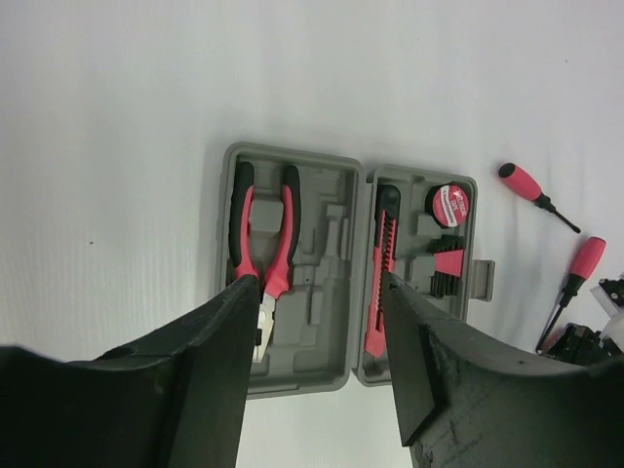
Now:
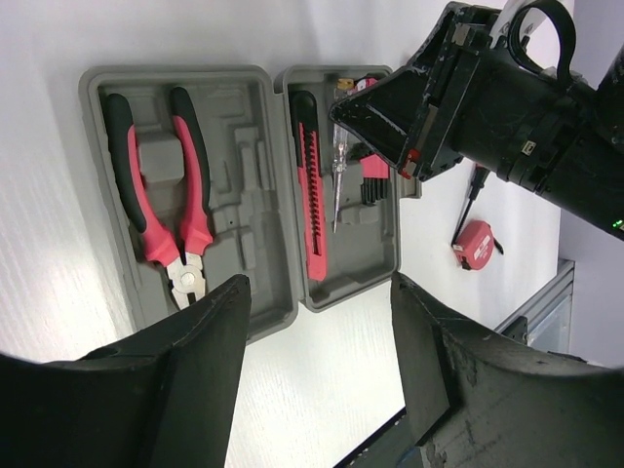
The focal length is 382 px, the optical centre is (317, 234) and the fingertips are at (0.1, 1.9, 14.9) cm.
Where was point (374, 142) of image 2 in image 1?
[451, 241]
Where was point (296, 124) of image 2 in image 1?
[380, 210]
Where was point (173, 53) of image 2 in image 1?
[296, 142]
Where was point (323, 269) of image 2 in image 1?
[381, 346]
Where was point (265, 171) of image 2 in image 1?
[345, 243]
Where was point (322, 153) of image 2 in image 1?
[399, 240]
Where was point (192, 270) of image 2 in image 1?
[265, 309]
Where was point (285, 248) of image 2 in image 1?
[348, 315]
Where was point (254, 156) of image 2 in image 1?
[339, 229]
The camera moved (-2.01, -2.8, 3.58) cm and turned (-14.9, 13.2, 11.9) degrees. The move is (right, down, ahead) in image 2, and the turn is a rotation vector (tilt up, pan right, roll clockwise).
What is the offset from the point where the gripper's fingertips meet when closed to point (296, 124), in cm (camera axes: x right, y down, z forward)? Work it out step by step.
Match in image 1: (380, 210)
Lens distortion: small
Corrected for the turn = (380, 210) rotated by (14.9, -13.2, -11.9) degrees = (275, 103)
Shift in x = 275 - 296 = -21 px
Pixels from centre = 275 - 317 = -42 px
Depth = (focal length × move right - pixels from centre × move ahead) / shift = (382 × (-2.01) - (-42) × 3.58) / (-21) = (-767.82 - (-150.36)) / (-21) = -617.46 / (-21) = 29.4 cm
Right of the camera = (x - centre x) × depth / focal length = (296 - 317) × 29.4 / 382 = -1.6 cm
Down from the camera = (y - centre y) × depth / focal length = (124 - 234) × 29.4 / 382 = -8.5 cm
From the fingertips = (right, down, depth) - fingertips = (-1.6, -8.5, 29.4) - (0.1, 1.9, 14.9) = (-1.7, -10.4, 14.5) cm
Would closing now pinch that exact spot? no
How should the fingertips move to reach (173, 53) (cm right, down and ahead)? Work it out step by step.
Match in image 1: (296, 142)
Lens distortion: small, but the parallax is too slight for a reliable depth
Depth by eye ≈ 24.6 cm
Right of the camera ≈ -9.4 cm
Down from the camera ≈ -11.8 cm
From the fingertips = (right, down, depth) - fingertips = (-9.4, -11.8, 24.6) - (0.1, 1.9, 14.9) = (-9.5, -13.7, 9.7) cm
Would closing now pinch that exact spot? no
